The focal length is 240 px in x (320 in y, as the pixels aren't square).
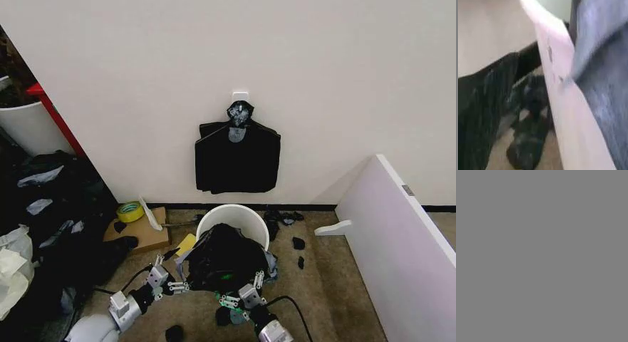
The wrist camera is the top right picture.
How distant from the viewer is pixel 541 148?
45.4cm

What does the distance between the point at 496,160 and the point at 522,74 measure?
161 mm

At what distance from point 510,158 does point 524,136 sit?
0.039m

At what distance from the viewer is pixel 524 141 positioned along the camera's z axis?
1.528 ft

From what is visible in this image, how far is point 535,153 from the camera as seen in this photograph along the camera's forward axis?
44.8 cm

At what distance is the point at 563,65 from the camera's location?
20.6cm

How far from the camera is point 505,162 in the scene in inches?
17.63

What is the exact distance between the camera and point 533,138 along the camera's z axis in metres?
0.467

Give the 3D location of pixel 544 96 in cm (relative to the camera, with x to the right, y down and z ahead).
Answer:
(0.6, 1.7, 52.5)

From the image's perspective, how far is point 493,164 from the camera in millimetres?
450

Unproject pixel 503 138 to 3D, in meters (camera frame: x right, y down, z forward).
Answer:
(-0.070, 0.074, 0.483)

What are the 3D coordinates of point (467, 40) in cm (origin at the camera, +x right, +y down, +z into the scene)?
(-12.9, -5.9, 45.2)

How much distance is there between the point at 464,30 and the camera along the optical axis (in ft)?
1.450

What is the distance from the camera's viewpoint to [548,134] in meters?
0.473
